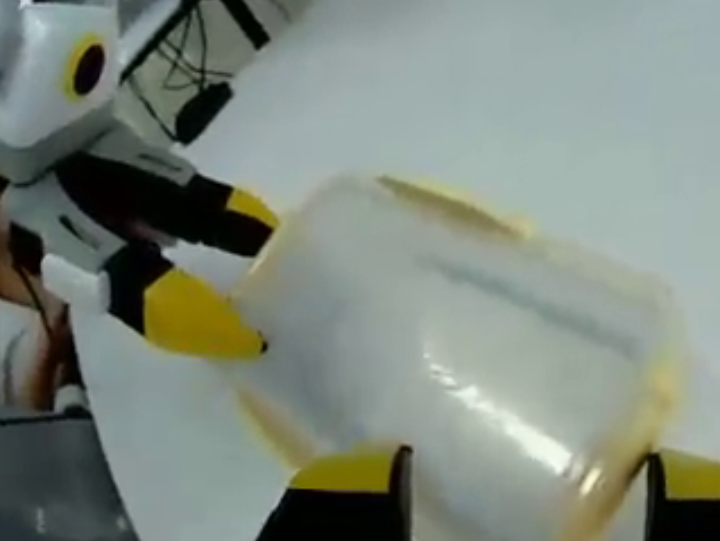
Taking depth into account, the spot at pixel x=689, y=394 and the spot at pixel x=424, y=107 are 27cm apart.
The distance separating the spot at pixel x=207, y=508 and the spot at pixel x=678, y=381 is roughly 28cm.
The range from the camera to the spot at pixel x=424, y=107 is 34cm.
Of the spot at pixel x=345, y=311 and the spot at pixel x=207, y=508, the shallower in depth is the spot at pixel x=345, y=311.
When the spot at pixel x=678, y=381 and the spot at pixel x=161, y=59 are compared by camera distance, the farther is the spot at pixel x=161, y=59.
